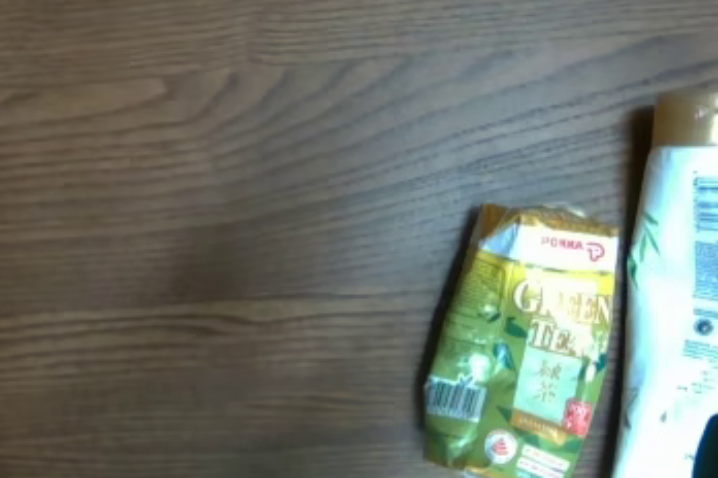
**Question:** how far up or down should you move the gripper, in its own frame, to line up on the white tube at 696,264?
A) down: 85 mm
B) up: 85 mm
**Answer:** A

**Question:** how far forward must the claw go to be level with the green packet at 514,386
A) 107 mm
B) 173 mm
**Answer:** B

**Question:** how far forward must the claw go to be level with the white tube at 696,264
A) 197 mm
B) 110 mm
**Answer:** A

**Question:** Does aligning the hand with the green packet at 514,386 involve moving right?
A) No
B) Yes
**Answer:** B

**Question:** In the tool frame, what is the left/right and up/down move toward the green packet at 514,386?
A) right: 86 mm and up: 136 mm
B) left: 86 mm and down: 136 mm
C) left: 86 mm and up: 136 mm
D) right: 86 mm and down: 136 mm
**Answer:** D

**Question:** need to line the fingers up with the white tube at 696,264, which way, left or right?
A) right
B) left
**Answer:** A

